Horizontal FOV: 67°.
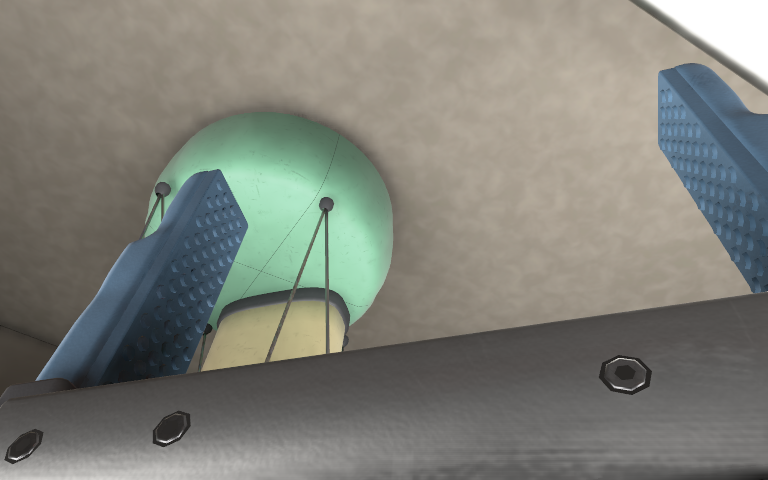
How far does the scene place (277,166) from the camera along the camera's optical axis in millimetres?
1082

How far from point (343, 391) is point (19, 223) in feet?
5.47

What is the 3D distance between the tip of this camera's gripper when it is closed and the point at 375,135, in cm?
111.5

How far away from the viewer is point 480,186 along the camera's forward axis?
130.8 cm

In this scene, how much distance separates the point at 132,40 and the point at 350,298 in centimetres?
67.9

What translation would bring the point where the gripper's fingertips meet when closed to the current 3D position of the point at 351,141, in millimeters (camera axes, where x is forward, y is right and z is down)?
(1109, -82, -192)

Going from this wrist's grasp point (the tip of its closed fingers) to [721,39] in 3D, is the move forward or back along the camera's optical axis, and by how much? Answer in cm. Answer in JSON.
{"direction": "forward", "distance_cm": 11.1}

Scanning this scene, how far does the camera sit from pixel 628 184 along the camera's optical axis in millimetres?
1280

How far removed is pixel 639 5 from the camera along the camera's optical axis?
0.26 meters

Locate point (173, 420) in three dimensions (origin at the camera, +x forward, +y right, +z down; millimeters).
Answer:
(68, -25, 21)

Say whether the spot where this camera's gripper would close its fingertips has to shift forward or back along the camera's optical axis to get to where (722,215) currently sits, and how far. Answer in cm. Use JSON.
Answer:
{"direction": "back", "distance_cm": 4.2}

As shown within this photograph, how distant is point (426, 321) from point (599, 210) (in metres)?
0.54

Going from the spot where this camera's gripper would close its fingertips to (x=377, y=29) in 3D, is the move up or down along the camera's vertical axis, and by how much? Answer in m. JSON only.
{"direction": "up", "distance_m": 0.380}

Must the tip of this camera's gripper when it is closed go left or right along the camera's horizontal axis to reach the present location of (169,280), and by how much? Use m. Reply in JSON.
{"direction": "left", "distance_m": 0.058}

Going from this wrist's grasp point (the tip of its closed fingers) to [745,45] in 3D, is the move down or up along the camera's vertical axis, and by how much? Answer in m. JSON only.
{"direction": "up", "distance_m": 0.066}

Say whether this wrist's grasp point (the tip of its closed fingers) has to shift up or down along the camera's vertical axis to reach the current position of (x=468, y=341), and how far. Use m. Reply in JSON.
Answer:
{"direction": "down", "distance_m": 0.033}

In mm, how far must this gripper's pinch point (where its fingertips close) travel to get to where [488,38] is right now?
1039

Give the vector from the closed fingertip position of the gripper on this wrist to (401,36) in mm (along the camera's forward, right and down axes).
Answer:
(964, 22, -368)

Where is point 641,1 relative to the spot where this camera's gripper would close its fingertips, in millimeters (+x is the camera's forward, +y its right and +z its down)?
(106, 102, -83)

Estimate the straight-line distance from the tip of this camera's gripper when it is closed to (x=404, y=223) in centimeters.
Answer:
123.3
